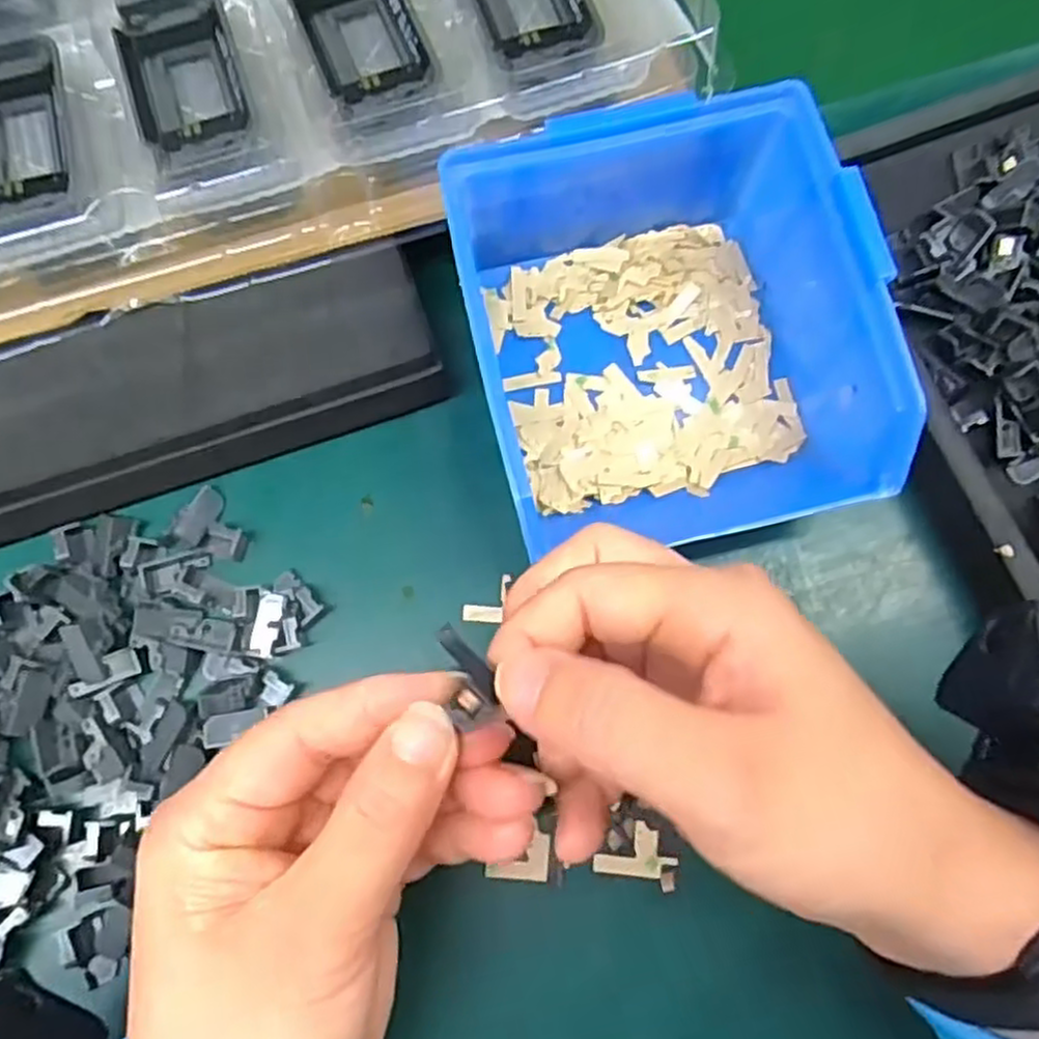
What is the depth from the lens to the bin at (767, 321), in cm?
25.9
